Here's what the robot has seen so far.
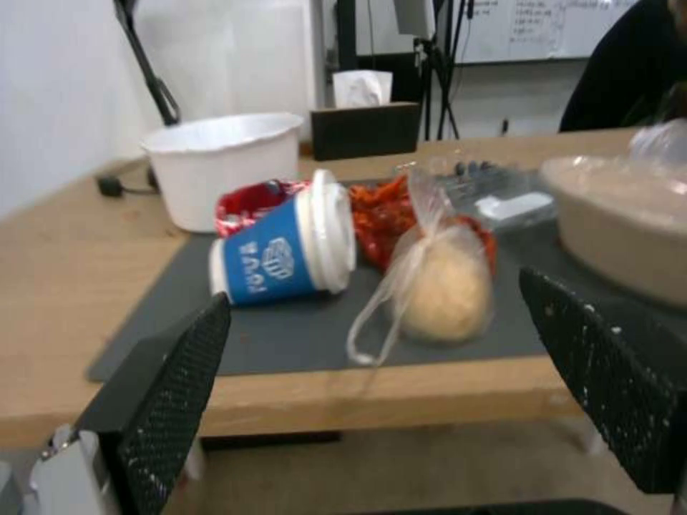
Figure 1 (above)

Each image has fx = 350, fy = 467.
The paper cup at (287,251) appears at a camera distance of 304 millimeters.
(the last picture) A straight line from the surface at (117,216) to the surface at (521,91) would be 2900 millimeters long.
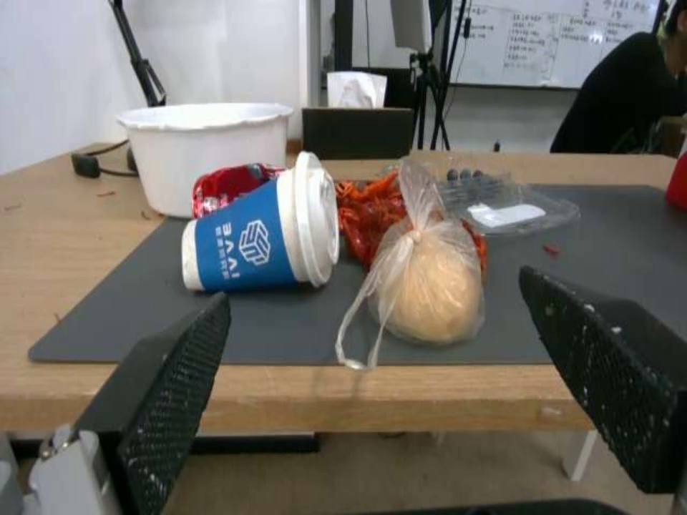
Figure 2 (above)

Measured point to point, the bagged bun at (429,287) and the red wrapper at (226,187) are 225 millimeters apart.
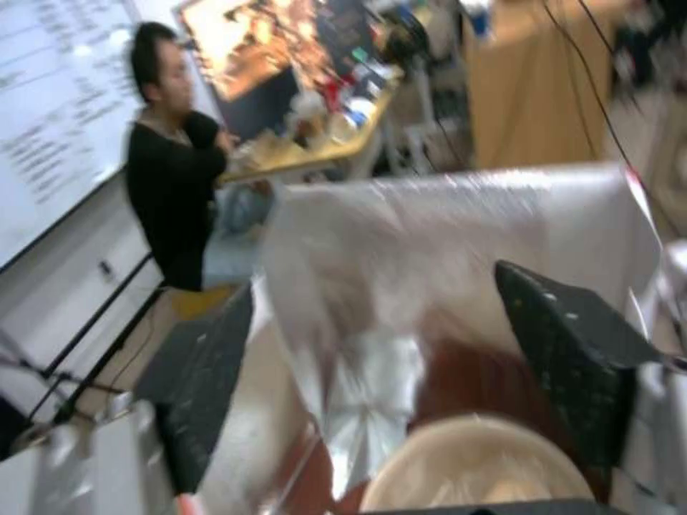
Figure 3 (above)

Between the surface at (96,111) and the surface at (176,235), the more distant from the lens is the surface at (96,111).
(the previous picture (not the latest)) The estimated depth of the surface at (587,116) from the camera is 1700 millimeters.
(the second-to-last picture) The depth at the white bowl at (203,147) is 397 millimeters.
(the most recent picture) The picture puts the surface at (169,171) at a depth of 1420 millimeters.
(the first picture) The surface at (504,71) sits 2622 millimeters from the camera.
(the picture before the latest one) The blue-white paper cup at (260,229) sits 280 millimeters from the camera.
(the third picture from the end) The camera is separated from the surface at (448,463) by 1128 millimeters.
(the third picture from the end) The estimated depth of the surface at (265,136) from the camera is 434 millimeters.
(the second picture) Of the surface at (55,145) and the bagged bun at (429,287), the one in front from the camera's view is the bagged bun at (429,287).
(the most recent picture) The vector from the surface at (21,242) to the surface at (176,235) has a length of 926 millimeters.
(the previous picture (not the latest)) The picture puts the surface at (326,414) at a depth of 219 millimeters.
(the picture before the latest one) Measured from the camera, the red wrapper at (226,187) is 362 millimeters away.
